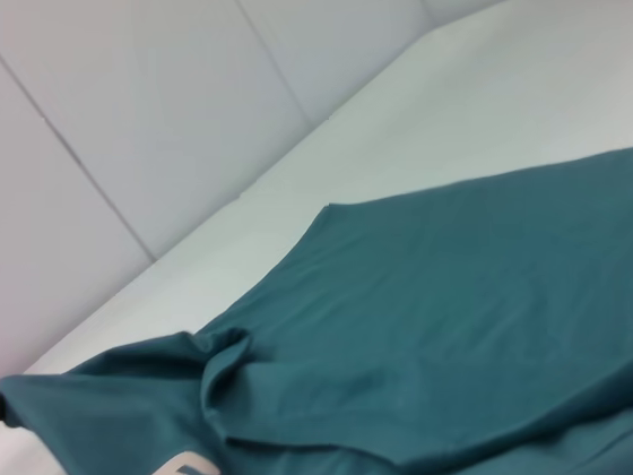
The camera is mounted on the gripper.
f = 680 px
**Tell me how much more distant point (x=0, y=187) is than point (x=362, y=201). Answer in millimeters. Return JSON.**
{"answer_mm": 166}

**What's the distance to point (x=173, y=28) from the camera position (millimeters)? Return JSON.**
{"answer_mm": 1071}

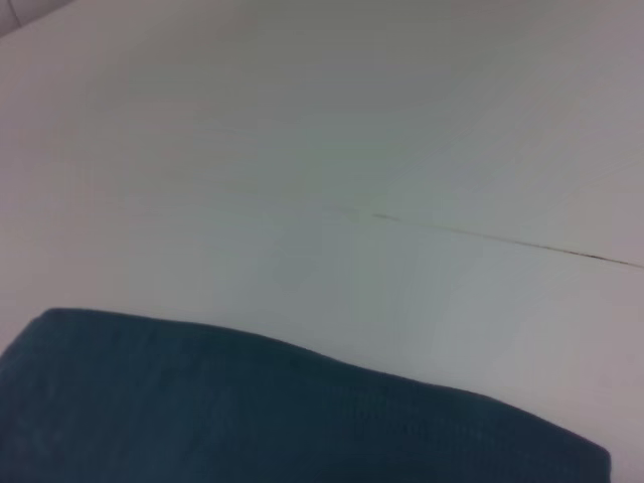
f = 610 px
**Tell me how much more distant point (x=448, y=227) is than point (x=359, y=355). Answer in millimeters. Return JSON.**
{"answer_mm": 67}

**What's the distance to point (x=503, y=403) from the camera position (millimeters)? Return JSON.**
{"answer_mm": 245}

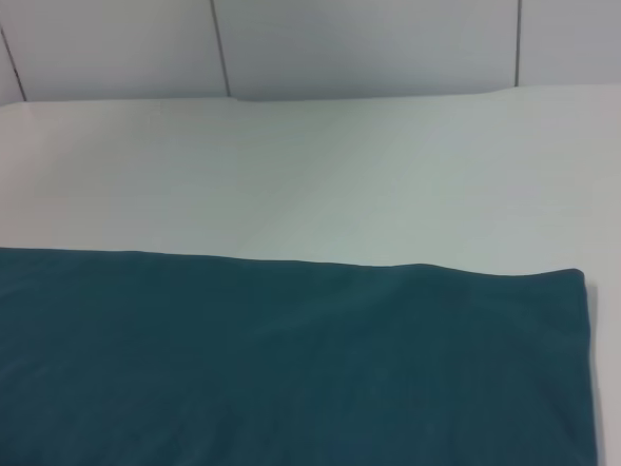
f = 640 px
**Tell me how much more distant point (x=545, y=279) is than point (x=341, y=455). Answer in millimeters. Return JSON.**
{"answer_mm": 112}

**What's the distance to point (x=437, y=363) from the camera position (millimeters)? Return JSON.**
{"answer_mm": 373}

